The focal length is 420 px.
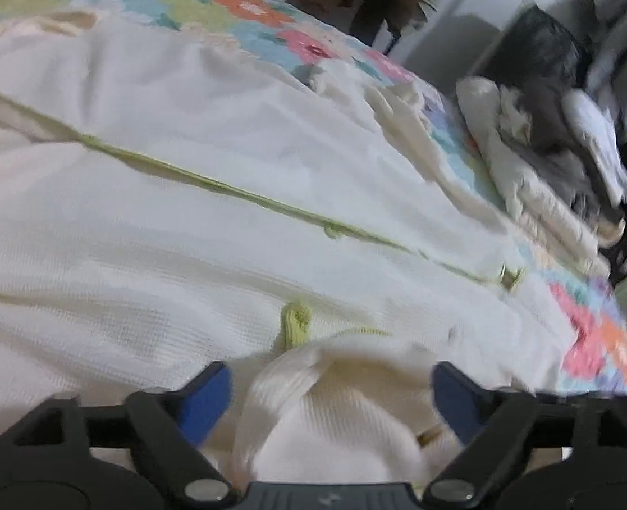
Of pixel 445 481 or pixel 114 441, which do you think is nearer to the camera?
pixel 445 481

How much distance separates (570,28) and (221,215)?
5.301ft

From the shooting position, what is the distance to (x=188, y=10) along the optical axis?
556 millimetres

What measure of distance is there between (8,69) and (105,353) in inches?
10.55

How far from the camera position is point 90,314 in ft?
0.620

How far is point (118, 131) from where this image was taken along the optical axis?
0.279m

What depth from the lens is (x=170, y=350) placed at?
0.200m

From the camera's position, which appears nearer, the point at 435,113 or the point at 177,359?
the point at 177,359

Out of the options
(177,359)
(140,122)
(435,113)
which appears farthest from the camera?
(435,113)

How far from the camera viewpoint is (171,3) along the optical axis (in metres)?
0.543

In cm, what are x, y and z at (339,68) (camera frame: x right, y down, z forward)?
(3.5, -26.7, 55.8)

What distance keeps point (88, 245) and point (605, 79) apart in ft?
5.072

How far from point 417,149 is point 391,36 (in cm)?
86.6

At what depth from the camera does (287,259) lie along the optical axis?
0.295 m

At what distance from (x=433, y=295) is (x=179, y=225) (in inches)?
8.60

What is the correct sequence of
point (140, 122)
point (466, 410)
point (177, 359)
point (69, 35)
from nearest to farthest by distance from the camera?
point (466, 410)
point (177, 359)
point (140, 122)
point (69, 35)

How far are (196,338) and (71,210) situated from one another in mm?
112

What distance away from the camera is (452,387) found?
120 millimetres

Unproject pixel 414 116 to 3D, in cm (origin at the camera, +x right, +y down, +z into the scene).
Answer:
(13.5, -18.8, 53.3)

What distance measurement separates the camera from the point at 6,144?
0.225 metres

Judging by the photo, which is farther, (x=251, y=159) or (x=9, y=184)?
(x=251, y=159)

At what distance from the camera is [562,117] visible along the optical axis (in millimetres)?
636

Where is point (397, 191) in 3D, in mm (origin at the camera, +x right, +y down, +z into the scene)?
(88, -67, 430)
